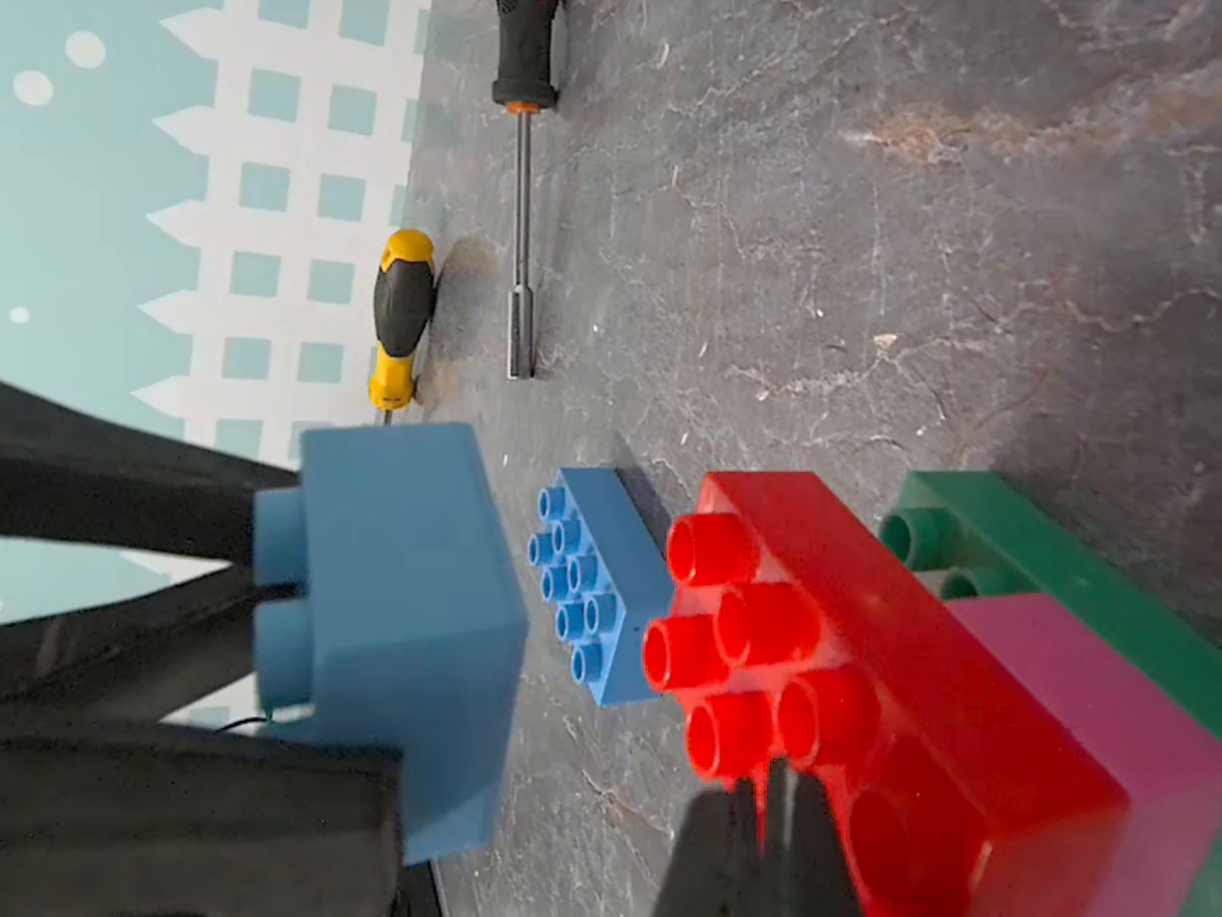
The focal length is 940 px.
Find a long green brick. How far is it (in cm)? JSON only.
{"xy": [962, 524], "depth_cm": 14.2}
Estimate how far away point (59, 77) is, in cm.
57.8
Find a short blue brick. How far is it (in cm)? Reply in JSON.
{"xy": [402, 634], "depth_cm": 8.8}
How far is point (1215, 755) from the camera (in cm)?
10.4
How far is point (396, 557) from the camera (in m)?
0.096
